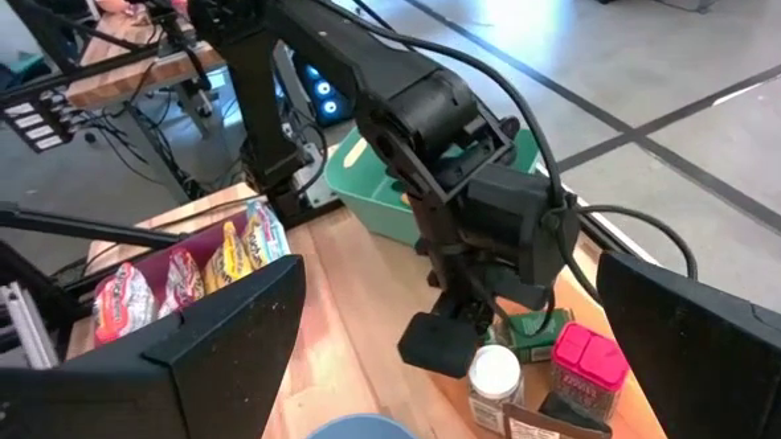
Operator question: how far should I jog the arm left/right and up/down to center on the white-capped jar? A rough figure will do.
right: 5 cm / down: 22 cm
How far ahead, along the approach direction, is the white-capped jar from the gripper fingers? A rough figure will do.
20 cm
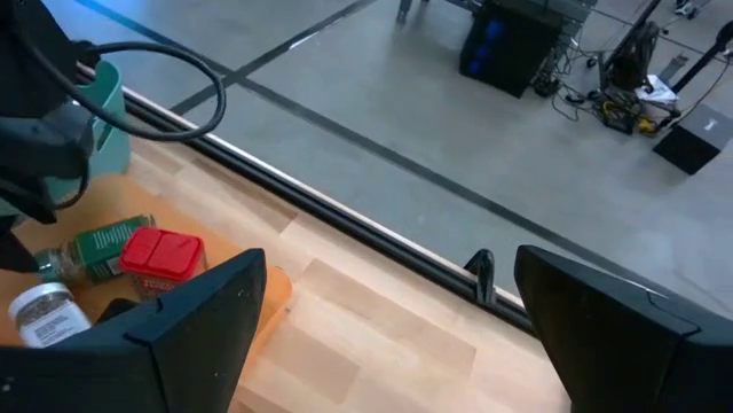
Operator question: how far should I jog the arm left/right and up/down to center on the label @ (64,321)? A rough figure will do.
left: 27 cm / down: 16 cm
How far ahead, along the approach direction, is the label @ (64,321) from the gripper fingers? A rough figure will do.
17 cm
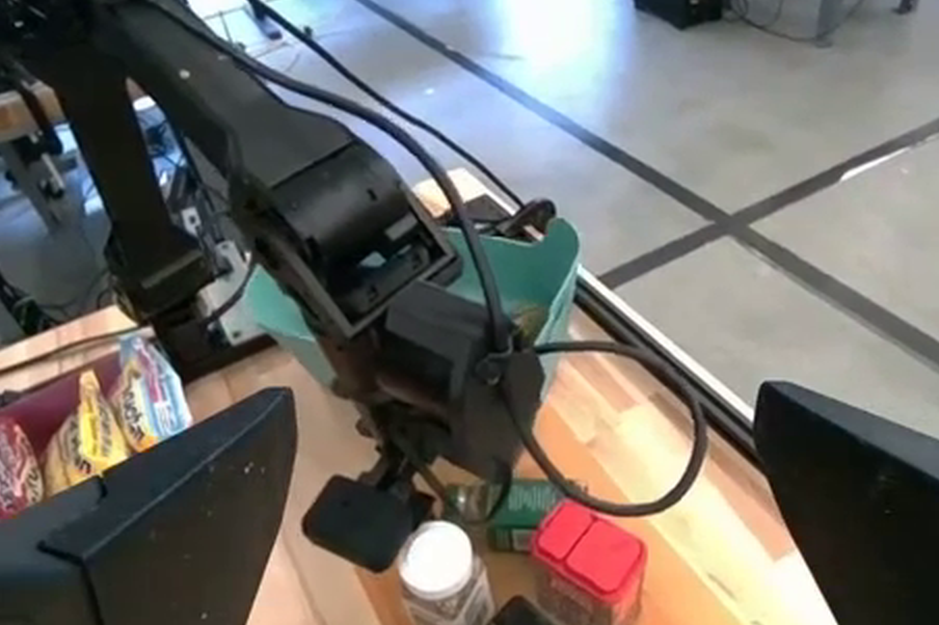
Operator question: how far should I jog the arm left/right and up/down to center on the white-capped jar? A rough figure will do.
left: 3 cm / down: 23 cm
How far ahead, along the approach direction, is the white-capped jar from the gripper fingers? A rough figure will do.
22 cm
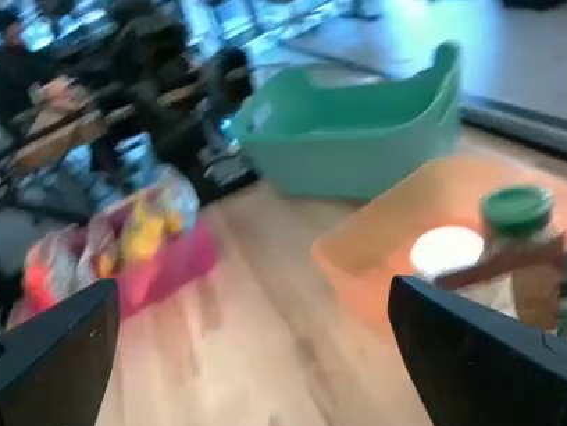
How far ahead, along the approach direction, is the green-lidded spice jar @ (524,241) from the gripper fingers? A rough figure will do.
15 cm
